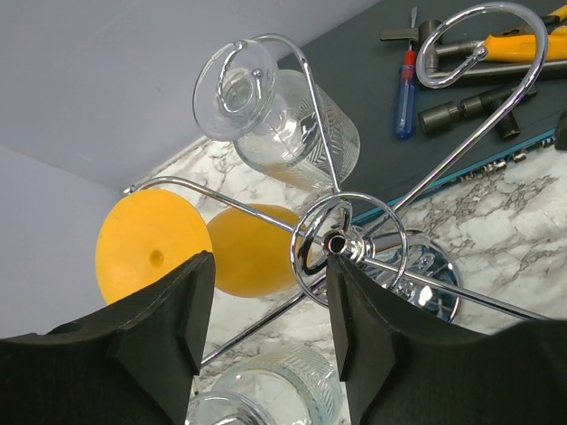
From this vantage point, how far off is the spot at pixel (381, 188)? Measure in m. About 0.449 m from the camera.
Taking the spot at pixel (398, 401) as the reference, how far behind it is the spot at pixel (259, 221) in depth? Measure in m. It's 0.195 m farther away.
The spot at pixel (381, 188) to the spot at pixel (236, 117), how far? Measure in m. Roughly 0.303 m in a straight line.
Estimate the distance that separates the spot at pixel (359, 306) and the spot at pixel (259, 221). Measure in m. It's about 0.174 m.
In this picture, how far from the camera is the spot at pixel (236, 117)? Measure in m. The depth is 0.186 m.
